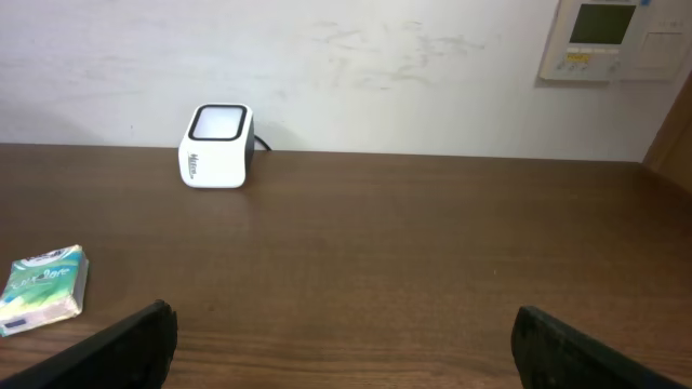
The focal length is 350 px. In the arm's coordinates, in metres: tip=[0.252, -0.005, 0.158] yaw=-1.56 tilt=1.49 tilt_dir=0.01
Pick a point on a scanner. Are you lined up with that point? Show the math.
Scanner: at (217, 145)
Spot straight below the gripper: below the image
Error right in the image ≈ -0.170 m
Error up in the image ≈ 0.381 m
Image right, in the arm's axes = (cos(yaw), sin(yaw)) = (cos(-1.56), sin(-1.56)) = (0.011, -1.000)
Image up, in the arm's axes = (-sin(yaw), cos(yaw)) = (1.000, 0.011)
Move = error right * image right + error up * image up = -0.170 * (0.011, -1.000) + 0.381 * (1.000, 0.011) = (0.379, 0.174) m
New position = tip + move = (0.252, -0.005) + (0.379, 0.174) = (0.631, 0.169) m
Length of the move = sqrt(0.379^2 + 0.174^2) = 0.417 m
Lined up (within 0.02 m)? 0.417 >= 0.02, so no
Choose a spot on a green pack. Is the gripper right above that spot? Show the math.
Green pack: at (43, 291)
Spot straight below the gripper: below the image
Error right in the image ≈ -0.243 m
Error up in the image ≈ 0.143 m
Image right, in the arm's axes = (cos(yaw), sin(yaw)) = (cos(-1.56), sin(-1.56)) = (0.011, -1.000)
Image up, in the arm's axes = (-sin(yaw), cos(yaw)) = (1.000, 0.011)
Move = error right * image right + error up * image up = -0.243 * (0.011, -1.000) + 0.143 * (1.000, 0.011) = (0.140, 0.245) m
New position = tip + move = (0.252, -0.005) + (0.140, 0.245) = (0.392, 0.240) m
Length of the move = sqrt(0.140^2 + 0.245^2) = 0.282 m
Lined up (within 0.02 m)? 0.282 >= 0.02, so no
